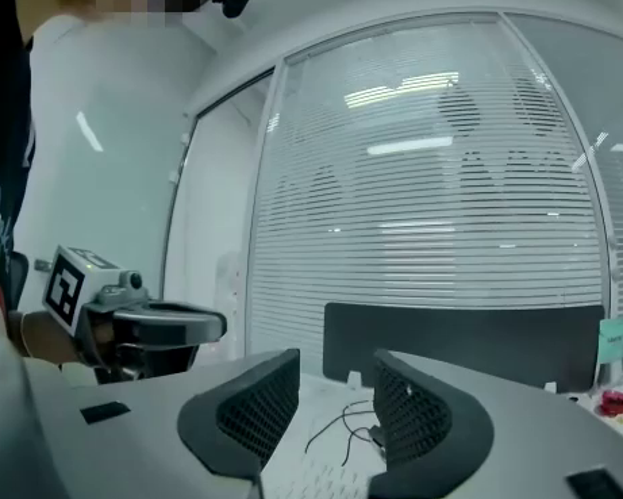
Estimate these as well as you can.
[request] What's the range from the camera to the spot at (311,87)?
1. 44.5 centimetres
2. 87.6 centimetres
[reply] 2.
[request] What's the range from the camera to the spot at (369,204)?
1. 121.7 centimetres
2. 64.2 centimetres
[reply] 2.
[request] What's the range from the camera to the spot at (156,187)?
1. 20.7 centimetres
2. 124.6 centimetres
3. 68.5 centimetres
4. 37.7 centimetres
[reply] 2.
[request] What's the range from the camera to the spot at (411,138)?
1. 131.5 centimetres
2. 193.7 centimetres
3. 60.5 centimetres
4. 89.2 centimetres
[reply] 3.
